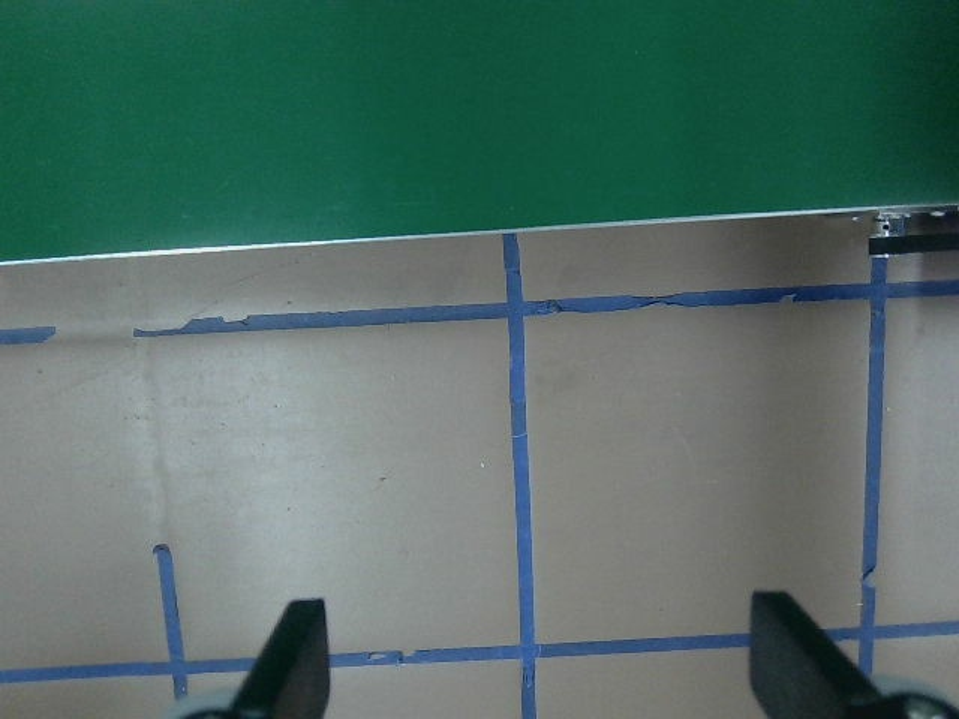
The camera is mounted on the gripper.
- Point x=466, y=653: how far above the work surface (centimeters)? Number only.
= 0.0
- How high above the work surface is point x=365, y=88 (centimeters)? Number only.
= 7.3
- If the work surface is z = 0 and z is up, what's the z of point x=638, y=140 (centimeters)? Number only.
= 7.3
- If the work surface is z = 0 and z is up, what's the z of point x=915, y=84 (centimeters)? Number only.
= 7.2
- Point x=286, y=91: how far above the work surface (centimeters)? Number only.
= 7.3
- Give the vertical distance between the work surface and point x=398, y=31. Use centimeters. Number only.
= 7.3
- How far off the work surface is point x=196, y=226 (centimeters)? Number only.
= 7.4
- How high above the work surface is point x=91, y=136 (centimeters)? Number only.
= 7.2
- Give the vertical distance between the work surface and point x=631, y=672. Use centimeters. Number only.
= 0.0
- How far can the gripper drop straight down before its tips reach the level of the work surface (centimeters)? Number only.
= 30.5
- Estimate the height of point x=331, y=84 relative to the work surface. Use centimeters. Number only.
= 7.3
